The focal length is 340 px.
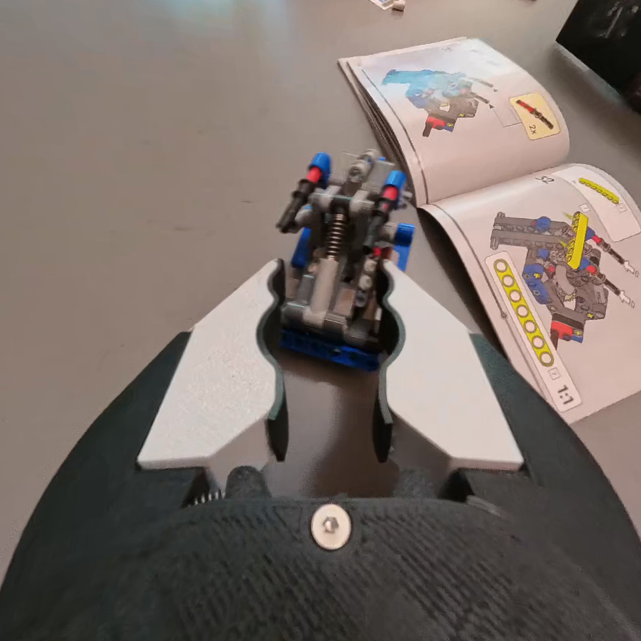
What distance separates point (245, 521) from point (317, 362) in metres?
0.112

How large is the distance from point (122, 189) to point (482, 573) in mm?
229

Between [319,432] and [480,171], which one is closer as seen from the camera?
[319,432]

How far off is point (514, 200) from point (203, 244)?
0.567 feet

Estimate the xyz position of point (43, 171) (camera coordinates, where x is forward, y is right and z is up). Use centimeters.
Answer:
(19.8, -16.4, 8.9)

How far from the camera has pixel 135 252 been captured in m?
0.182

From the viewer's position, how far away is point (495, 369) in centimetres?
8.1

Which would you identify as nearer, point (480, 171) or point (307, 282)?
point (307, 282)

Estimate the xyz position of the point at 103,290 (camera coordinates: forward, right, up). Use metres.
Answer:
(0.175, -0.111, 0.016)

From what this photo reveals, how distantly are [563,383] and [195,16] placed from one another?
1.152 feet

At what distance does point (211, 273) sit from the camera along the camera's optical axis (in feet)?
0.586

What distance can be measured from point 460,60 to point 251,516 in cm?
29.2

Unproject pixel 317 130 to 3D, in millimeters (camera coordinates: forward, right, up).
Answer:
(211, -2, 125)

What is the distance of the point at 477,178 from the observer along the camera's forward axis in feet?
0.628

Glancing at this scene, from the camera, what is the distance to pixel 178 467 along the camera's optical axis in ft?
0.213

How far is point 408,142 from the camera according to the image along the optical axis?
0.608ft

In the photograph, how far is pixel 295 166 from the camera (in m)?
0.201

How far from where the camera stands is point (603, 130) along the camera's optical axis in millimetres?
212

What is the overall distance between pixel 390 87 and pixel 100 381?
236mm

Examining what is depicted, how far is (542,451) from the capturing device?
0.065 meters
